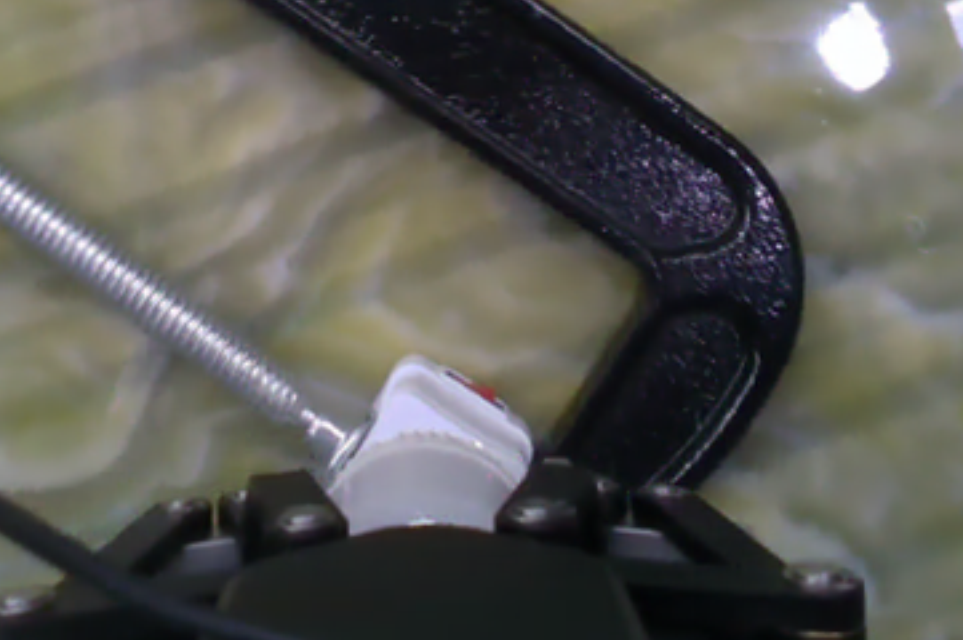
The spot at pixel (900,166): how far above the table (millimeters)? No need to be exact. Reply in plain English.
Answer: Its height is 0 mm.
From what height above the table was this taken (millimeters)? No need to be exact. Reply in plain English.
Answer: The camera is at 338 mm.
